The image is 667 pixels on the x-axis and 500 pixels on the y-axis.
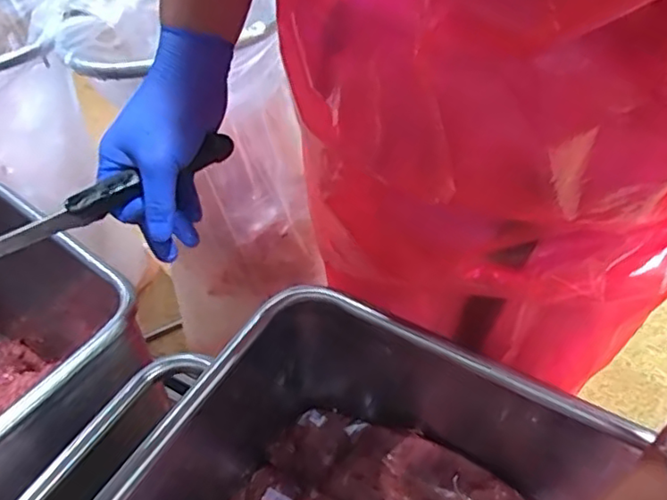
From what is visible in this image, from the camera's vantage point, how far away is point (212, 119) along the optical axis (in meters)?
0.480

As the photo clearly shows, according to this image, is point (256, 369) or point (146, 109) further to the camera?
point (256, 369)

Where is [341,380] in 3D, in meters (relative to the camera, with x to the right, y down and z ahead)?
(0.010, 0.161, 0.740)

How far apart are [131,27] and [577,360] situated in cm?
78.6

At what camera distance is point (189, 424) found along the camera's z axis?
52.5cm

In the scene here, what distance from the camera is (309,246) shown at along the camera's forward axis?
1.023 m

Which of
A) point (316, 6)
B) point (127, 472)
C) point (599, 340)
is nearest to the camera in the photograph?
point (316, 6)

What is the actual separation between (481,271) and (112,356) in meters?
0.394

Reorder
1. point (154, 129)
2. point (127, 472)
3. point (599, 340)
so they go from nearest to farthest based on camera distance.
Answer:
point (154, 129) → point (127, 472) → point (599, 340)

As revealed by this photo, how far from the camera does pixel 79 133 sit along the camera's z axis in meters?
1.006

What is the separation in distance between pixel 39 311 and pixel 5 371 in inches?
7.21

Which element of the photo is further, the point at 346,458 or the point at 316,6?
the point at 346,458

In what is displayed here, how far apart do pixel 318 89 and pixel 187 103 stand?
10.9 cm

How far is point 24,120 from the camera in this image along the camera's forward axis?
97.0 centimetres

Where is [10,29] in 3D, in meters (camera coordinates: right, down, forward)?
(-0.565, -0.383, 1.080)

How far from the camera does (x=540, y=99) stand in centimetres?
26.6

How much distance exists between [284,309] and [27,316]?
83.9 cm

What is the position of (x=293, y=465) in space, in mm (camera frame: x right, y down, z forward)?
(-49, 262, 727)

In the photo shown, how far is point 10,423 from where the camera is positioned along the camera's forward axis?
551mm

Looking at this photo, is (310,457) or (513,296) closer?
(513,296)

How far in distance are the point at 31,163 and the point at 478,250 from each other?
0.825 m

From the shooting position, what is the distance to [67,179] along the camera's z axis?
3.549 feet

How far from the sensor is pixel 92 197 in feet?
1.483
